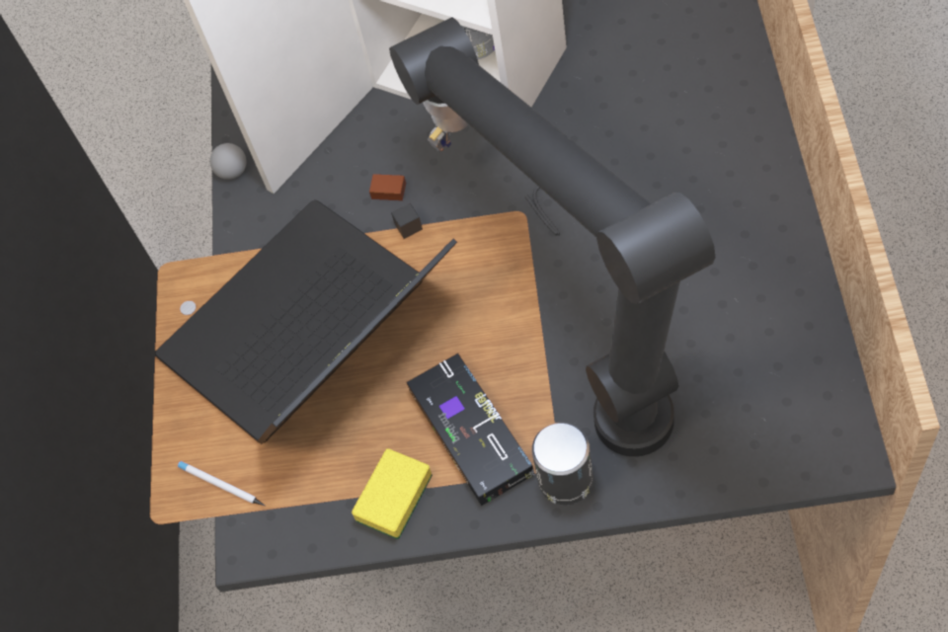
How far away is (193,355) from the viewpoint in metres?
1.991

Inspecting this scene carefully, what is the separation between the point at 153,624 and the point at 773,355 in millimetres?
1360

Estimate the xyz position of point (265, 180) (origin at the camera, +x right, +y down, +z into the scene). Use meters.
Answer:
(-0.324, -0.211, 2.109)

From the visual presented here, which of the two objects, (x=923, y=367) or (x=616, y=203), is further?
(x=923, y=367)

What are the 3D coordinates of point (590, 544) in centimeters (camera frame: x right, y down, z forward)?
(23.4, 46.0, 273.3)

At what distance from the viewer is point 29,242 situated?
226.3 cm

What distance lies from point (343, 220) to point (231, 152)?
213mm

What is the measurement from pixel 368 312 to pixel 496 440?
29.5 centimetres

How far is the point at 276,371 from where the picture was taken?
1960mm

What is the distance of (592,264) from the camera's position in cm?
199.9

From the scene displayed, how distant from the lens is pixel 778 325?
1.911 metres

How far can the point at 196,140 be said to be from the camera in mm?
3383

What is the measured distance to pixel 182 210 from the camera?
3.279 meters

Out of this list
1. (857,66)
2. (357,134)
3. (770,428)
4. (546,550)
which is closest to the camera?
(770,428)

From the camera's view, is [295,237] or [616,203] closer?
[616,203]

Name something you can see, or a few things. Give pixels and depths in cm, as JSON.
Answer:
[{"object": "box", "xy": [470, 429], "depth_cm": 185.3}, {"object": "ball", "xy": [227, 161], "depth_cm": 211.5}]

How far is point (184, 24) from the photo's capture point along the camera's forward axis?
3.585 meters

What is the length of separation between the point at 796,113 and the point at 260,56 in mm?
799
